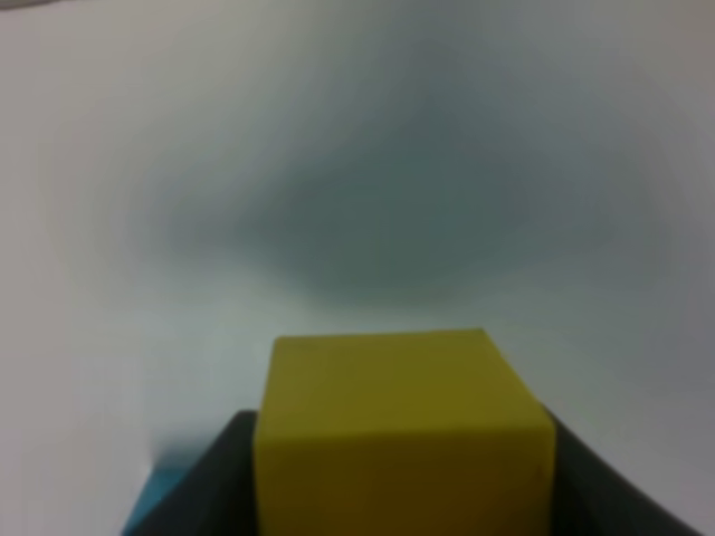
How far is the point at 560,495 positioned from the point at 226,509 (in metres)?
0.05

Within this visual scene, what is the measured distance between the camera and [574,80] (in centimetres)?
18.1

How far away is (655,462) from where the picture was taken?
0.20 meters

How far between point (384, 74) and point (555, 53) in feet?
0.15

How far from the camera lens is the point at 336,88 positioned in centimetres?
18.1

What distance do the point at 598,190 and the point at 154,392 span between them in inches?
5.42

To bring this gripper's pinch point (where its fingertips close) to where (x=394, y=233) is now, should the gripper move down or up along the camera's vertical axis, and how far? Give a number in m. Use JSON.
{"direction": "up", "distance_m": 0.040}

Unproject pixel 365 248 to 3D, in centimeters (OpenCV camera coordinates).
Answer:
(0.2, -0.6, 19.0)

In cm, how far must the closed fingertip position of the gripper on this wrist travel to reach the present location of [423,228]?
8.2

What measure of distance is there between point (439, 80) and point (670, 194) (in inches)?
2.79

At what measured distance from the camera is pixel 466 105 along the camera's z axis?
182mm

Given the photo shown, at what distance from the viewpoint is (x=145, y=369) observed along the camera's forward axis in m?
0.20

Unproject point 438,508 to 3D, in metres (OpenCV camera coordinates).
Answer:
(0.012, 0.037, 0.106)

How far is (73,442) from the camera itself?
0.20 m

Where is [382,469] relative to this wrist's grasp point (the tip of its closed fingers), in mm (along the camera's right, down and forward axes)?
(1, 1, -16)

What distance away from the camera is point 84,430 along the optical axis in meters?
0.20

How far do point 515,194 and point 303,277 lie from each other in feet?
0.21

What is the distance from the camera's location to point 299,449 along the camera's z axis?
10.3 centimetres

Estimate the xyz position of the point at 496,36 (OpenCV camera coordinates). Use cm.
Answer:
(3.6, -6.1, 17.9)

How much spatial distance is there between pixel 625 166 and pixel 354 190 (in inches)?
2.90

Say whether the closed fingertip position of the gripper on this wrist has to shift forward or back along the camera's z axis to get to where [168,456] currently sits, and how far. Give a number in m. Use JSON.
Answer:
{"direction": "back", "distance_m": 0.021}

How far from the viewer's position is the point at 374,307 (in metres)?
0.19
